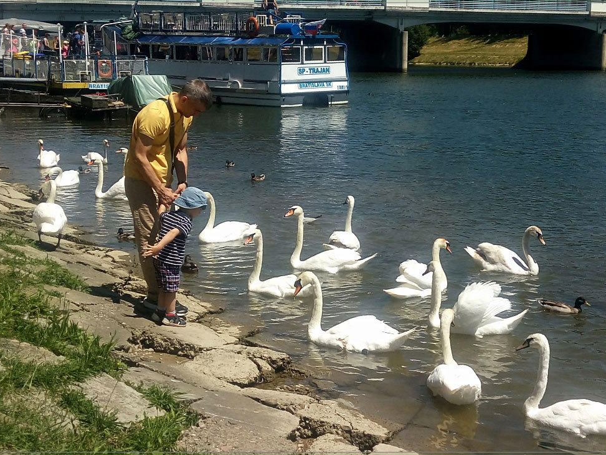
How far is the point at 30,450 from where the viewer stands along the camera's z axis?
12.8ft

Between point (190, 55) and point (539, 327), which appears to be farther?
point (190, 55)

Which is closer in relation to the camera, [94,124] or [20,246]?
[20,246]

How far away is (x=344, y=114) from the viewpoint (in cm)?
3362

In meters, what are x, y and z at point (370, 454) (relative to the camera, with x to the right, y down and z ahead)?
(0.46, 1.52, 5.04)

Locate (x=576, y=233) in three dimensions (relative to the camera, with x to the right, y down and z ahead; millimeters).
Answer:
(4731, 102, 12979)

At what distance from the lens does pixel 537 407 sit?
6.25 m

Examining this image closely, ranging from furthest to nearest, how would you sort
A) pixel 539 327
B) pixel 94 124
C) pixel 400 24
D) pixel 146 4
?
1. pixel 400 24
2. pixel 146 4
3. pixel 94 124
4. pixel 539 327

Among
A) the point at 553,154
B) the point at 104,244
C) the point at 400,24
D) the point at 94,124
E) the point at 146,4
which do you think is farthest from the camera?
the point at 400,24

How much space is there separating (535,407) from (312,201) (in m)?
9.76

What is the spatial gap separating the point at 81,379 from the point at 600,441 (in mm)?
4040

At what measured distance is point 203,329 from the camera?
23.8 feet

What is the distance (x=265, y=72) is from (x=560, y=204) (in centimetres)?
2312

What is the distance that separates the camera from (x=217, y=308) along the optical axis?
8.68 metres

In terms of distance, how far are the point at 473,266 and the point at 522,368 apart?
12.3ft

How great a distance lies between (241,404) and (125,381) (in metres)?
0.84

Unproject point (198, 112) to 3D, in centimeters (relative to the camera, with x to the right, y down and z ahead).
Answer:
(-90, -100, 652)

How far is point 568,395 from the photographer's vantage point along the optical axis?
6860 millimetres

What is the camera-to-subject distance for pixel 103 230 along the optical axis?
12547 mm

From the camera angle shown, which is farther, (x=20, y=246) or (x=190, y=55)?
(x=190, y=55)

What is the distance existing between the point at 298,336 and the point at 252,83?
30.1 metres

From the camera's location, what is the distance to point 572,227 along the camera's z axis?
1341 centimetres

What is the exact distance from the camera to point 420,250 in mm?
11757
